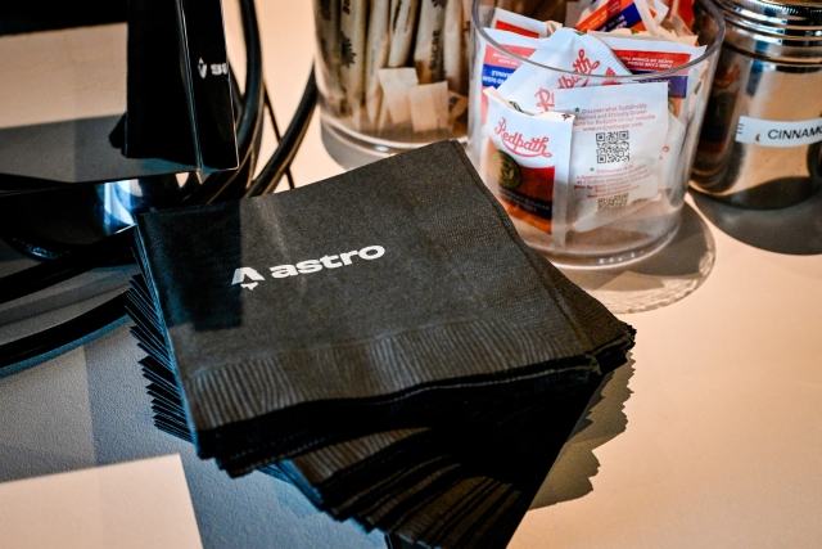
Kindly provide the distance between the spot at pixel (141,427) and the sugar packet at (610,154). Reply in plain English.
0.188 metres
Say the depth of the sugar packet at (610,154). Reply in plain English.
That's 0.477 metres.
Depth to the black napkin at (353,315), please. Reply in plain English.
The black napkin at (353,315) sits about 0.422 metres away.
